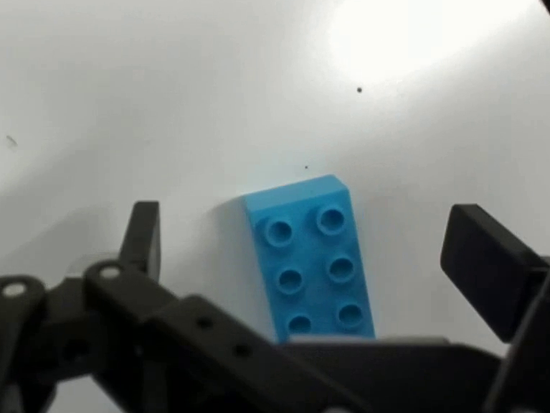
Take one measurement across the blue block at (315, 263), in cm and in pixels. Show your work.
Real span ≈ 3.4 cm
Edges: (262, 275), (361, 254)
Span in the image = sqrt((361 - 262)^2 + (275 - 254)^2) = 101 px
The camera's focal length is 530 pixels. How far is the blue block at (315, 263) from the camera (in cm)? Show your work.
Distance = focal length * real span / span in the image = 530 * 3.4 / 101 = 17.8 cm
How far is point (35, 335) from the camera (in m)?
0.101
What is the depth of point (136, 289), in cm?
10.8
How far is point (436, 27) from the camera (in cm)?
18.0
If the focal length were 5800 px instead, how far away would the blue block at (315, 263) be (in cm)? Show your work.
Distance = focal length * real span / span in the image = 5800 * 3.4 / 101 = 195.2 cm
